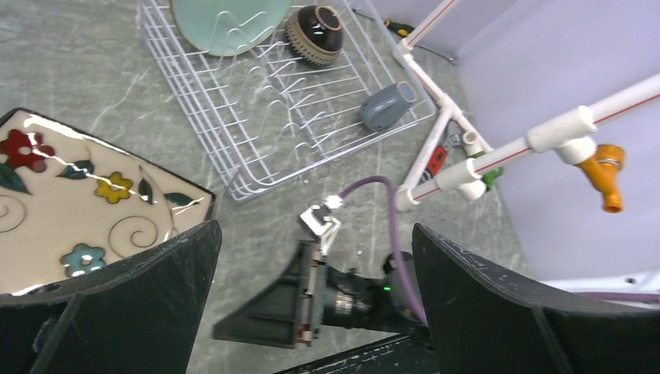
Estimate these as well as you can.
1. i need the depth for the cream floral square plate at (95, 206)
34.1 cm
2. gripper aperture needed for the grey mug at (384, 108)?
6.1 cm
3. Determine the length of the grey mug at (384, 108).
10.4 cm
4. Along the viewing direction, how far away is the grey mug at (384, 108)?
57.8 cm
